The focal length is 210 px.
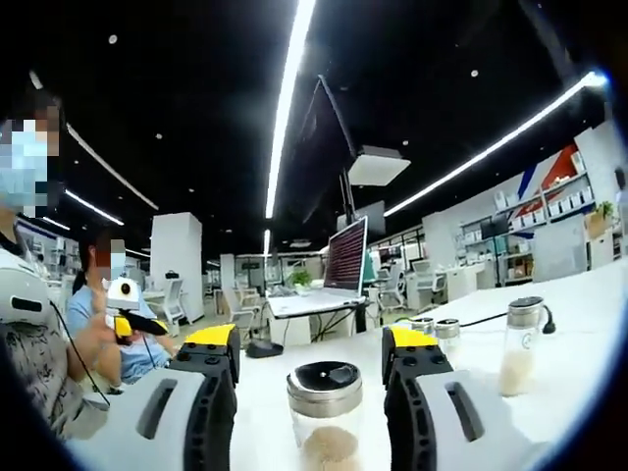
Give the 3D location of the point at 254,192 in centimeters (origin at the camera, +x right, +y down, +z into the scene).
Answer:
(-118.4, -86.0, 409.0)

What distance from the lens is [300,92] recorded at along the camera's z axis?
1993 mm

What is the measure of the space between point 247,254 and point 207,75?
15.120 feet

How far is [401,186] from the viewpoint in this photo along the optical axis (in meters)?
4.27

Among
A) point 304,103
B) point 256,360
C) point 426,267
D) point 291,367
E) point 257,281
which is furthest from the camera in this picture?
point 257,281

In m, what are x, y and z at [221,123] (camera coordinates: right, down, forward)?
(-1.177, -1.444, 2.212)

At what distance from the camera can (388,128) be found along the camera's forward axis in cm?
262.3

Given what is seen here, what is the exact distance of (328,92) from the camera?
1.797 feet

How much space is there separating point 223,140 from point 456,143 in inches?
153.66

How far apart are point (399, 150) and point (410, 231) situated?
276.9 cm

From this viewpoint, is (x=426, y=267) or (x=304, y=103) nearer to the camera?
(x=304, y=103)

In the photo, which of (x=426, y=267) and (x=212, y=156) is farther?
(x=426, y=267)

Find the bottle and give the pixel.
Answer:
(327,412)

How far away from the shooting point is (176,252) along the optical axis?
12.447ft

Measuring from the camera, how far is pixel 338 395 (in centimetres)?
9.9

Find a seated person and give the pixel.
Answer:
(98,329)

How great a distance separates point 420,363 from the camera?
0.06m

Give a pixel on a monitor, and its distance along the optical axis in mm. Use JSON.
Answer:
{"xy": [345, 255], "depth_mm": 719}

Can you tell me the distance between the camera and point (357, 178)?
343.8 centimetres

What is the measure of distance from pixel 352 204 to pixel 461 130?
10.863 ft
